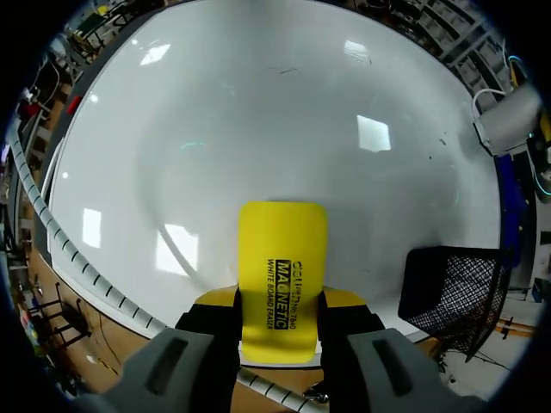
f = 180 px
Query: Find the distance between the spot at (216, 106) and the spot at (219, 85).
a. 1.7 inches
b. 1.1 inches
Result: b.
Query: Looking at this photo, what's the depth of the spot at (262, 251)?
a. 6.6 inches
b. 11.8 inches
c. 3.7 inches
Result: c.
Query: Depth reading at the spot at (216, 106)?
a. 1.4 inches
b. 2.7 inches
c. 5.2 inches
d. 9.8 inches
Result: c.
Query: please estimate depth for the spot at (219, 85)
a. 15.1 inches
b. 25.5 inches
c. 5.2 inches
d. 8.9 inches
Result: c.
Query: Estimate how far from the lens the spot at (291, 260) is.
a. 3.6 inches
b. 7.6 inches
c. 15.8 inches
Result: a.
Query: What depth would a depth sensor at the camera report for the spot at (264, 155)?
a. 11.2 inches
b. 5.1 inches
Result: b.
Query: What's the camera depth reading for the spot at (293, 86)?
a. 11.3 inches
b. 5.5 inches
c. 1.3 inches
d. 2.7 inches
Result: b.
